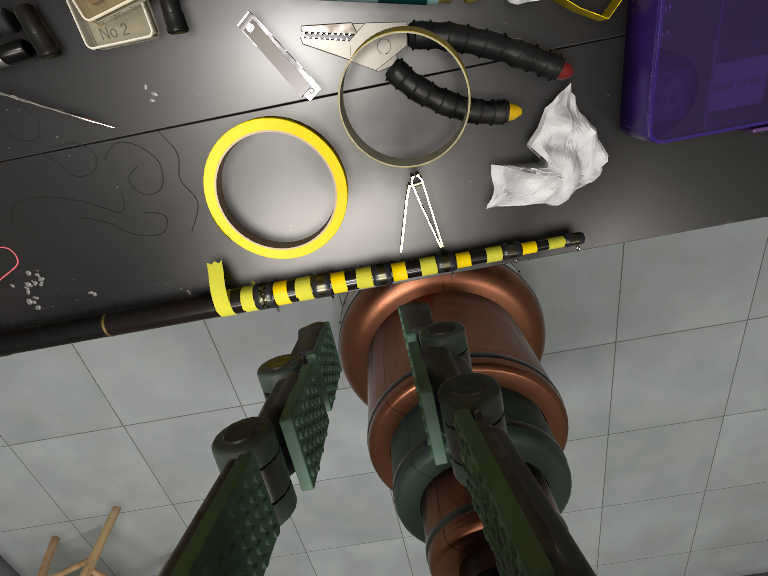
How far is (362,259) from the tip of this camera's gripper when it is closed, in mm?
156

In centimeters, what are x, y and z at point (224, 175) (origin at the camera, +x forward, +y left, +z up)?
(28.4, 10.5, 7.4)

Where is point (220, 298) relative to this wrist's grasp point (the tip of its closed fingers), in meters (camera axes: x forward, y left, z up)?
(0.136, 0.110, 0.020)

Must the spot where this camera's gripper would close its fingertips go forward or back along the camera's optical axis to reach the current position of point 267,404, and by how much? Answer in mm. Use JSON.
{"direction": "back", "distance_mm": 40}

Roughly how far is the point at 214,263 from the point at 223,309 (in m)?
0.03

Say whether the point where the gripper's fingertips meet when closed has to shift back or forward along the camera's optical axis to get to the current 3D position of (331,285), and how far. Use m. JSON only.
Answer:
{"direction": "forward", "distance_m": 0.137}

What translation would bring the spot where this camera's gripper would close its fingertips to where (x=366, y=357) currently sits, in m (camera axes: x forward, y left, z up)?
(0.862, 0.036, -0.138)

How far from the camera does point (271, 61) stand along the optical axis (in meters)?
0.24

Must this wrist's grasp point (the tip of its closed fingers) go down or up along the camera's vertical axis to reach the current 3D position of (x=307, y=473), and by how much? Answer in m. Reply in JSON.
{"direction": "down", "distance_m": 0.024}

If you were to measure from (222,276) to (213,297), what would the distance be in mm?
16

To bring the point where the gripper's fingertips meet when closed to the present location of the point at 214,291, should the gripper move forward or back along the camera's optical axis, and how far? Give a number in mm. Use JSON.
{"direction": "forward", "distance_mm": 136}

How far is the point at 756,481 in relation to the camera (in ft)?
5.26

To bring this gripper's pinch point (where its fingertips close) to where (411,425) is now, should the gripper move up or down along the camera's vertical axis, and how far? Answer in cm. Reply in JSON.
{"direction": "down", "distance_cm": 20.5}

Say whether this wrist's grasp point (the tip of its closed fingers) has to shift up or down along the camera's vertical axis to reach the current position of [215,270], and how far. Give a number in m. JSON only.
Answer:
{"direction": "up", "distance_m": 0.040}

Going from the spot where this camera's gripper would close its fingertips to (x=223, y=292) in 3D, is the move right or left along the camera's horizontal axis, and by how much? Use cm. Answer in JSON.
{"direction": "left", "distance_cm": 10.7}

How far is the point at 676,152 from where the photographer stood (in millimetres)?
289

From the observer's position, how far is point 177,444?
1.40 m

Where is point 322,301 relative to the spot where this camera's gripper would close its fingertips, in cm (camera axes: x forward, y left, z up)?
(101.4, 16.3, -0.9)

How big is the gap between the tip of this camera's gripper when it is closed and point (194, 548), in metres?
0.10
